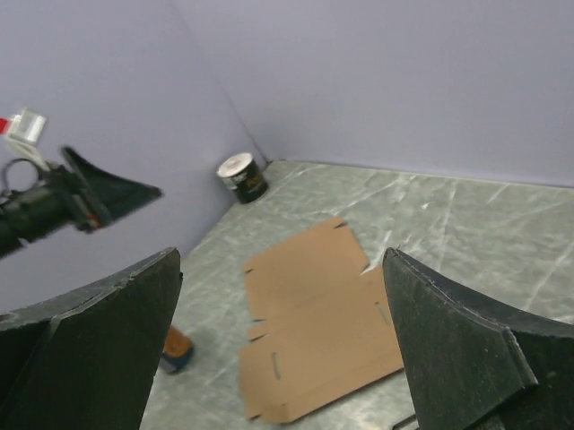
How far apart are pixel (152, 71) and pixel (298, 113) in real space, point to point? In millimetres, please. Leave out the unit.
348

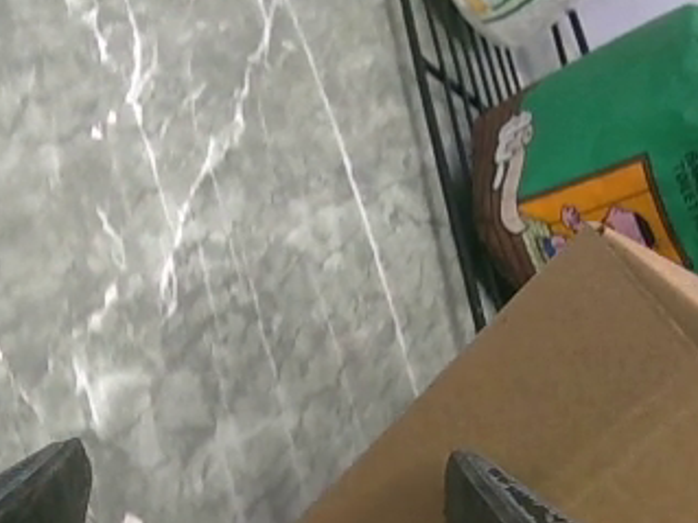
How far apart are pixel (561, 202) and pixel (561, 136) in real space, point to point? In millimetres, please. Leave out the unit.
29

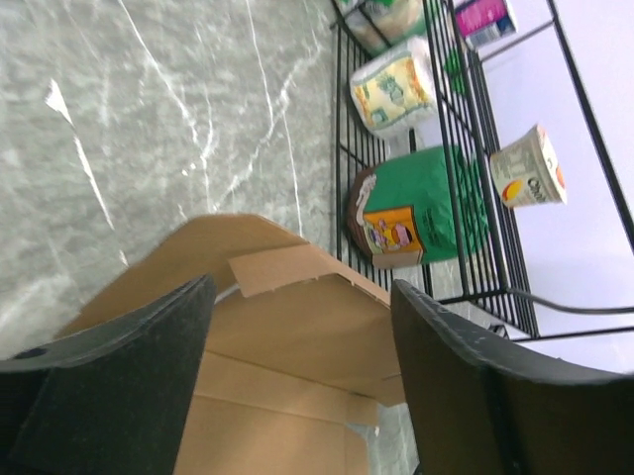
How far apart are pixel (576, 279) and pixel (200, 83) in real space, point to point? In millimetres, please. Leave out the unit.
679

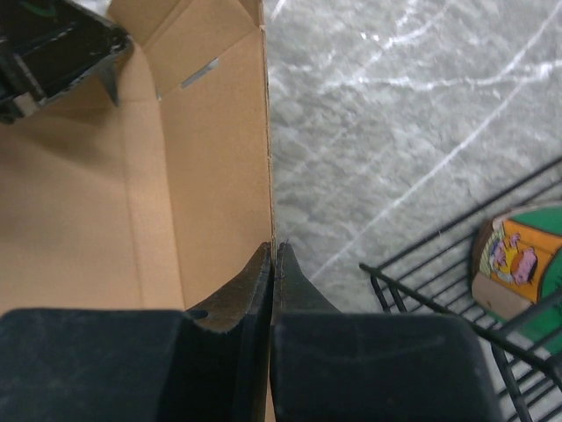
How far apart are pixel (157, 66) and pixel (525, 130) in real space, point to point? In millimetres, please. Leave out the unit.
314

